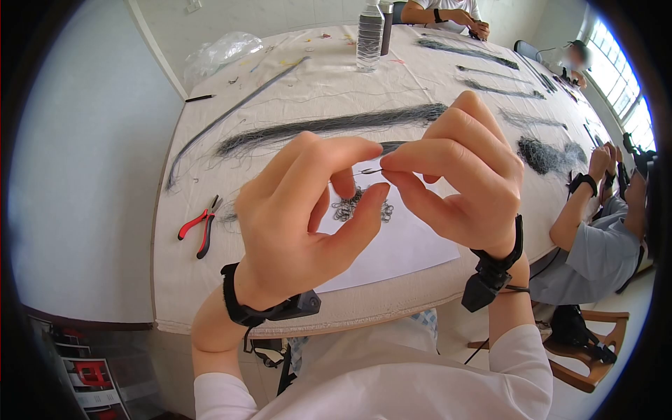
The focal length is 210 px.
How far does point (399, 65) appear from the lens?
499 mm

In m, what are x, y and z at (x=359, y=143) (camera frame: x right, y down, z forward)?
(0.012, -0.033, 0.102)

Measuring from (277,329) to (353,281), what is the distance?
14.0 centimetres

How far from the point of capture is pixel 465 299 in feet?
0.527

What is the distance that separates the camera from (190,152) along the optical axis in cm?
40.7

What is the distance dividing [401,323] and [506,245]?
0.358 m

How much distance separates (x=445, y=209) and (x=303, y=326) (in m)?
0.265

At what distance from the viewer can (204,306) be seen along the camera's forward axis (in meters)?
0.202

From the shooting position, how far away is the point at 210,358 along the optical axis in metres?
0.194

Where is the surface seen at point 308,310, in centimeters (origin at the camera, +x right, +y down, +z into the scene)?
(-2.7, 10.0, 19.8)

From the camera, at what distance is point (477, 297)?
152 millimetres

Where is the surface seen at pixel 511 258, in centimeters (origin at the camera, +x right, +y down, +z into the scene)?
(16.7, 4.5, 14.7)

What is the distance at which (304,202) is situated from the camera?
0.096 m

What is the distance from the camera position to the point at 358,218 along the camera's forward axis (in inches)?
4.81

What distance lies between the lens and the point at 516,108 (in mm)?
457
